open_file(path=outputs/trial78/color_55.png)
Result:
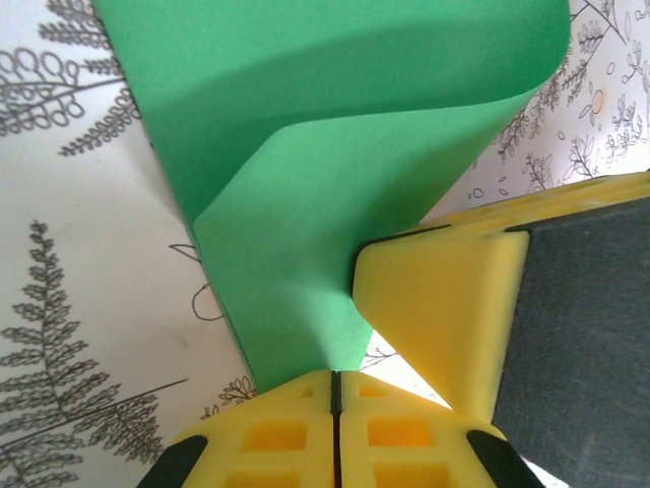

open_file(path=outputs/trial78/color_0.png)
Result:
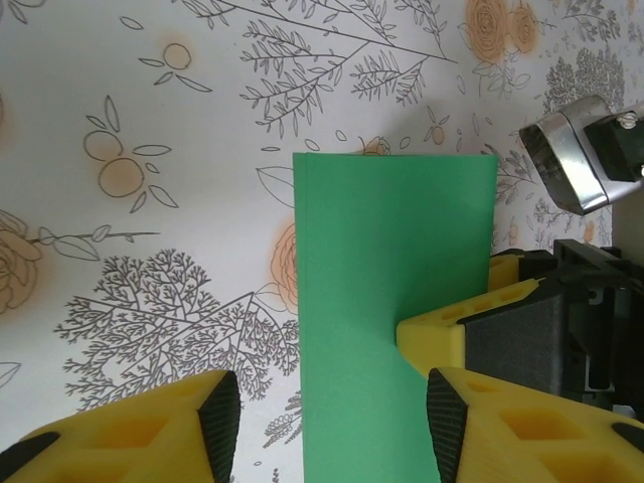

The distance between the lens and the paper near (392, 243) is 166 millimetres.
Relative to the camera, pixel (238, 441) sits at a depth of 150 millimetres.
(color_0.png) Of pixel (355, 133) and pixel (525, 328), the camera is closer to pixel (525, 328).
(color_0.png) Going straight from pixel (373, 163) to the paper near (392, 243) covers 34 millimetres.
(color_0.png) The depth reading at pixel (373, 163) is 160 millimetres.
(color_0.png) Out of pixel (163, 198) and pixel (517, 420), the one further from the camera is pixel (163, 198).
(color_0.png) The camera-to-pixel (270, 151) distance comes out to 146 millimetres.
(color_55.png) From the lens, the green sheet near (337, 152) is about 72 millimetres away.
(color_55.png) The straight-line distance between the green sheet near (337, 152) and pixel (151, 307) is 42 millimetres.
